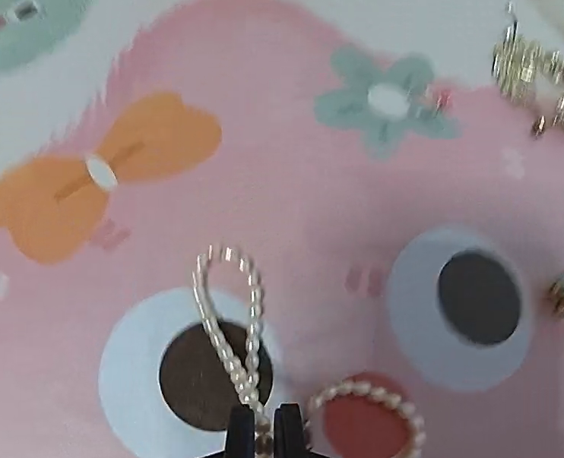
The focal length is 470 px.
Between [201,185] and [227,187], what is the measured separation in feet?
0.037

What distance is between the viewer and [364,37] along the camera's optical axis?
0.243m

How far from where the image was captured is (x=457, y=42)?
0.251m

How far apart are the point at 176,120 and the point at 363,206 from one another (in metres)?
0.092

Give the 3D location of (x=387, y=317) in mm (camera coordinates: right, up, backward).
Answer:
(41, -33, -175)

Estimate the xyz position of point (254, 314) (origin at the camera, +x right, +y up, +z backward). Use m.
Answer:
(-0.010, -0.031, -0.172)

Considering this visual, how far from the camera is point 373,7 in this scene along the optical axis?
0.257 meters

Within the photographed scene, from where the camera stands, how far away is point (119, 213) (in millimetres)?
186

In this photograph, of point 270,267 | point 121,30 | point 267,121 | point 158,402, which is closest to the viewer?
point 158,402

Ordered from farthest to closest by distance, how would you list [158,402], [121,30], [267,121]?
[121,30]
[267,121]
[158,402]

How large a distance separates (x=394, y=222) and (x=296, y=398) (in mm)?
83

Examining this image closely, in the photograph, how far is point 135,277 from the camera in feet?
0.574

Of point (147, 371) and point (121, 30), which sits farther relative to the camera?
point (121, 30)

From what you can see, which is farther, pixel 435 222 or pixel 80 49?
pixel 80 49

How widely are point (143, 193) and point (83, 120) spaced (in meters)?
0.055

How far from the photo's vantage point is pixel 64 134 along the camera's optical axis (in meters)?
0.202

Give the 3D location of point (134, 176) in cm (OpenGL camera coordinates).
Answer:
(-6.3, 2.4, -19.4)

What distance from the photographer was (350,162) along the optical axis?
204 millimetres

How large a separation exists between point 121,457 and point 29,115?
16.9 cm

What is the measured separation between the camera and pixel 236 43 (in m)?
0.233

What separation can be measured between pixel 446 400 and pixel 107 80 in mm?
213

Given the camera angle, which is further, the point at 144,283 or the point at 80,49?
the point at 80,49

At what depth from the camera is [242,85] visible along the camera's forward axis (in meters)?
0.220
